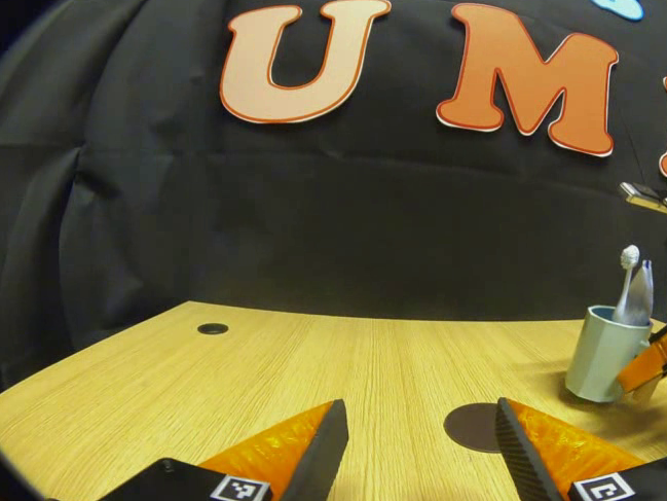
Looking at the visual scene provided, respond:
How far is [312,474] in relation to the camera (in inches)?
3.53

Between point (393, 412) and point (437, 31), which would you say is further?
point (437, 31)

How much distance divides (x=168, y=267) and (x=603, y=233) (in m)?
0.907

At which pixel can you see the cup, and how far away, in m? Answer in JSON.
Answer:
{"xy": [599, 354], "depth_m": 0.243}

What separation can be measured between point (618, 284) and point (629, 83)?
53.9 cm

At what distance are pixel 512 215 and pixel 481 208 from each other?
0.210 feet

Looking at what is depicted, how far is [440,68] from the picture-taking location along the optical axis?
47.5 cm

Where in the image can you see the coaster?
(471, 427)

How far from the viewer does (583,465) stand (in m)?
0.060

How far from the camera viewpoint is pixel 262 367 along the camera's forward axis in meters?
0.434

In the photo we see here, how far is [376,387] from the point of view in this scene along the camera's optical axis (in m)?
0.387

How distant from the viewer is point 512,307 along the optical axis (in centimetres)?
58.0

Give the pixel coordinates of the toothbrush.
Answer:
(629, 263)

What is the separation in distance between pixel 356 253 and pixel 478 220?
0.756ft

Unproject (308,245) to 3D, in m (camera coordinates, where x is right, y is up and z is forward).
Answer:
(-0.045, 0.011, 0.588)

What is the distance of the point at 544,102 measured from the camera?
0.459 metres

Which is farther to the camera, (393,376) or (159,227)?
(159,227)

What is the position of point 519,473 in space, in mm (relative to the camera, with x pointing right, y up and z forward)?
(61, -95, 80)

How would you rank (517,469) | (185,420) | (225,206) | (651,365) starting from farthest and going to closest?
(225,206), (185,420), (651,365), (517,469)

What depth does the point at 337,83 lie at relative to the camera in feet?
1.668
